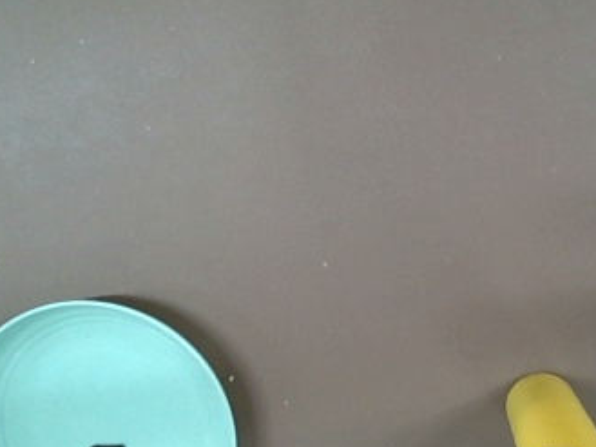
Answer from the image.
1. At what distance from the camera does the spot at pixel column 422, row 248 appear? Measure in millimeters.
466 mm.
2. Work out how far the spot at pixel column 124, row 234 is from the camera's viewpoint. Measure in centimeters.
50.3 cm.
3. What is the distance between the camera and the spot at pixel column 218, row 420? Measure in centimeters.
49.6 cm.
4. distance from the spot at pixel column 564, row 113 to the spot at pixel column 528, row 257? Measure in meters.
0.098 m.
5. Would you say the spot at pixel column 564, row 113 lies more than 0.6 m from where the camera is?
No.
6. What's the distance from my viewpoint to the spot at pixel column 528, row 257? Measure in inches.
17.9 in.
